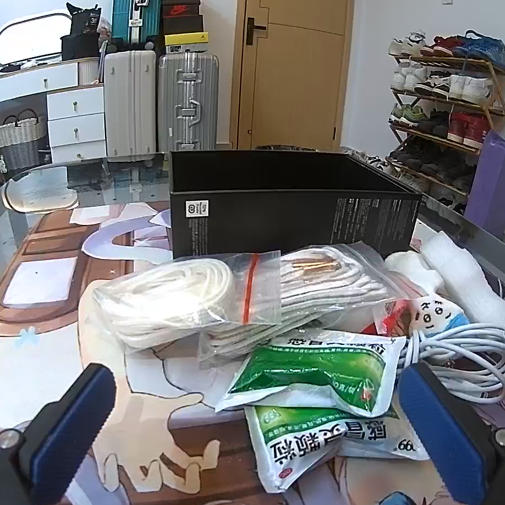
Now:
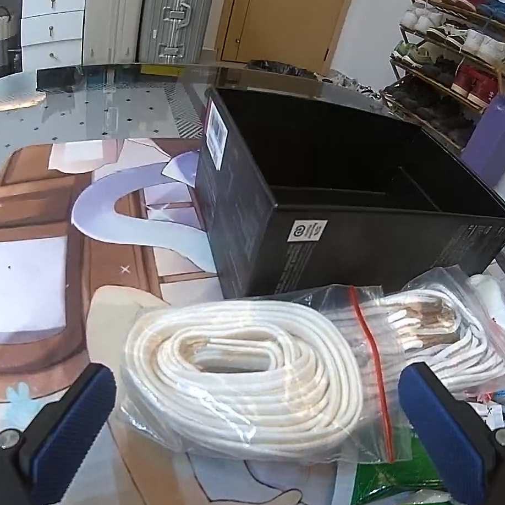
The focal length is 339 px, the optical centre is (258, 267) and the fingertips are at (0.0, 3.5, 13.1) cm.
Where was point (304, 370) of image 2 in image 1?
[193, 281]
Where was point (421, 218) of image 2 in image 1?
[301, 195]
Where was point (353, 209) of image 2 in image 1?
[234, 192]
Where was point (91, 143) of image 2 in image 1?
[101, 207]
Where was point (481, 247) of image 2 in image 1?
[381, 223]
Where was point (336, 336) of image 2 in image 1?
[220, 266]
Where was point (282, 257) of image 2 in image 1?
[188, 231]
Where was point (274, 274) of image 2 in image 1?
[188, 245]
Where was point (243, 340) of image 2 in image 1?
[164, 276]
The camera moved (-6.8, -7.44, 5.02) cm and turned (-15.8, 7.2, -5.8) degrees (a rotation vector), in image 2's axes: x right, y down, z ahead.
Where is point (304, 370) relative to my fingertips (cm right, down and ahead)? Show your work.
Same point in image 1: (193, 281)
Lens distortion: small
Without the rotation = (193, 281) rotated by (15.8, -7.2, 5.8) degrees = (148, 175)
Parallax in y = 175 - 370 = -195 px
Pixels from centre = 175 - 267 = -92 px
Depth = (focal length · move down - pixels from centre · move ahead) / parallax = (339 · (-7.44) - (-92) · 5.02) / (-195) = (-2522.16 - (-461.84)) / (-195) = -2060.32 / (-195) = 10.6 cm
Right of the camera ≈ 1.5 cm
Down from the camera ≈ 3.4 cm
Offset = (right, down, depth) - fingertips = (1.5, 3.4, 10.6) - (0.0, 3.5, 13.1) = (1.5, -0.1, -2.5) cm
Would the fingertips close on that exact spot? yes
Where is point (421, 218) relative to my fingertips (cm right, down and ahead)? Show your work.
Same point in image 1: (301, 195)
Lens distortion: too large to triangulate
Depth ≈ 13.4 cm
Right of the camera ≈ 7.1 cm
Down from the camera ≈ -2.1 cm
Offset = (right, down, depth) - fingertips = (7.1, -2.1, 13.4) - (0.0, 3.5, 13.1) = (7.1, -5.6, 0.3) cm
Would the fingertips close on that exact spot? no
